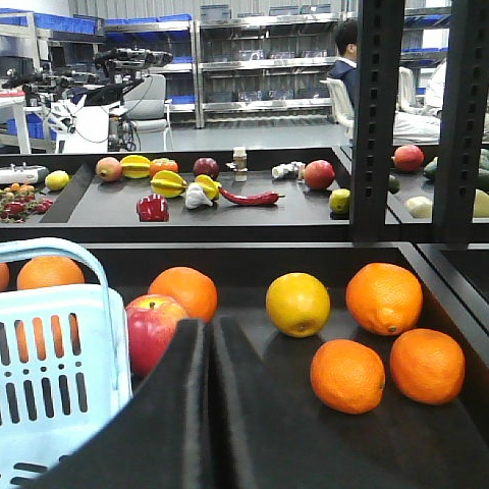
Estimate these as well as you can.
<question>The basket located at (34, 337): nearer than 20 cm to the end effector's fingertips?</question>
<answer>No</answer>
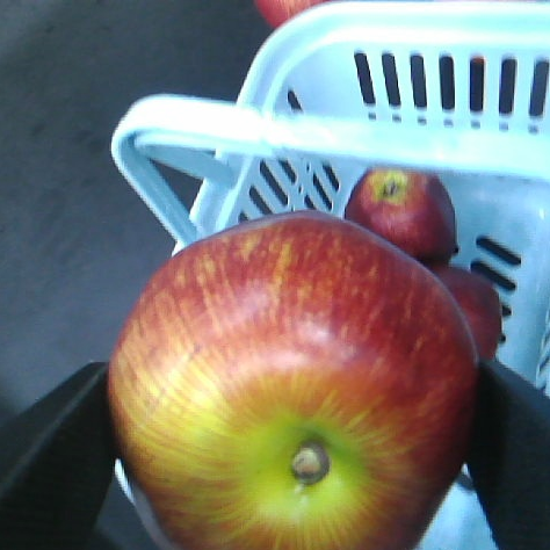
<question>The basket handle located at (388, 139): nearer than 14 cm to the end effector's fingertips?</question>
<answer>Yes</answer>
